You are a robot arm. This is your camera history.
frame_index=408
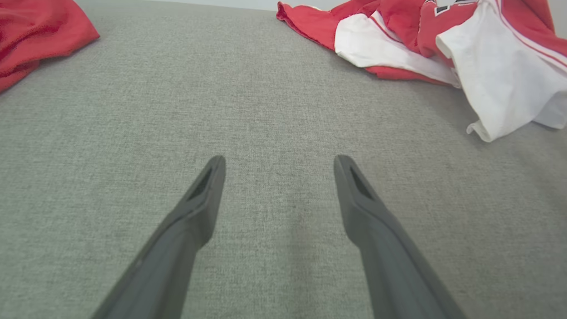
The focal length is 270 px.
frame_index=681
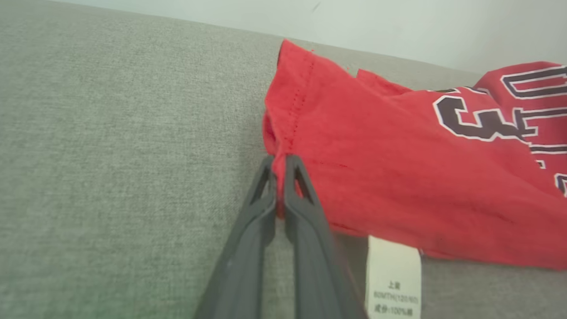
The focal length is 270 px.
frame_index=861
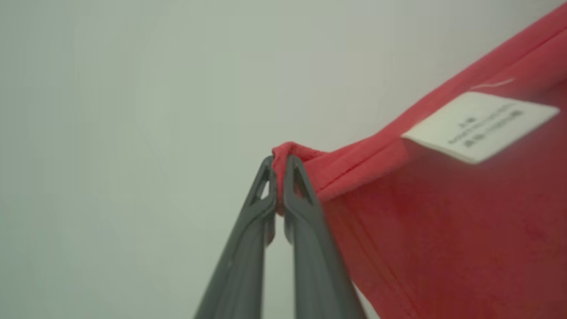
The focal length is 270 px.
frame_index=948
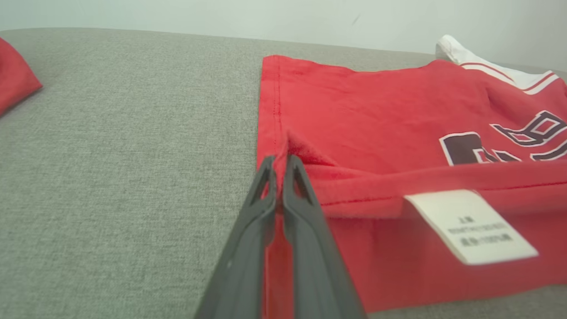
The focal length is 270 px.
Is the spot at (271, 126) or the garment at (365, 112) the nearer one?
the spot at (271, 126)
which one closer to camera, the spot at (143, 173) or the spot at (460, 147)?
the spot at (143, 173)
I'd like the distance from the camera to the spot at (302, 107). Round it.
9 in
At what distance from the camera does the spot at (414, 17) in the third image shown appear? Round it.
16 in
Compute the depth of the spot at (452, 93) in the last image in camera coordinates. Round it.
10 in
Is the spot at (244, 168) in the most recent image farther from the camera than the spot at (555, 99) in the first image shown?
no
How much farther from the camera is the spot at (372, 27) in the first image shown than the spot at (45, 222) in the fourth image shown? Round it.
7 in
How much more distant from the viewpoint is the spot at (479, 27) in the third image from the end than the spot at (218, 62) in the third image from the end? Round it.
14 in
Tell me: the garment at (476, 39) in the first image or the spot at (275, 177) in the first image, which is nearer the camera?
the spot at (275, 177) in the first image
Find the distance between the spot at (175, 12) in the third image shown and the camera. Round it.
15 in
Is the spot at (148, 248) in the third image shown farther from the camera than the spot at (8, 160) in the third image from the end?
yes
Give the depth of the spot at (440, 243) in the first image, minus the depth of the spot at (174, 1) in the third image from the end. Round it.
-10 in
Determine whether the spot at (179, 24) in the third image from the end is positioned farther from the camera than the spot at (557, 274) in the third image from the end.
yes
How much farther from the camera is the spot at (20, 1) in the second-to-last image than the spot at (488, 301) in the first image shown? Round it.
8 in
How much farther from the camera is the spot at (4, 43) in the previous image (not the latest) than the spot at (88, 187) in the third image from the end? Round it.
10 in
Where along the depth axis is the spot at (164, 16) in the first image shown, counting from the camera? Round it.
13 in
